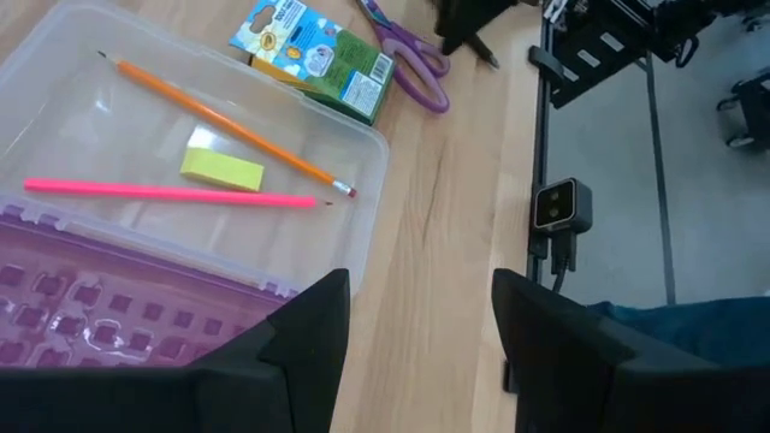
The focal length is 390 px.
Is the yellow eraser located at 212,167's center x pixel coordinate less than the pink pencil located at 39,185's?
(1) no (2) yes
(1) no
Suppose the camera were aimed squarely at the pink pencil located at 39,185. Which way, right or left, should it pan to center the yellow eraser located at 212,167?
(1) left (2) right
(2) right
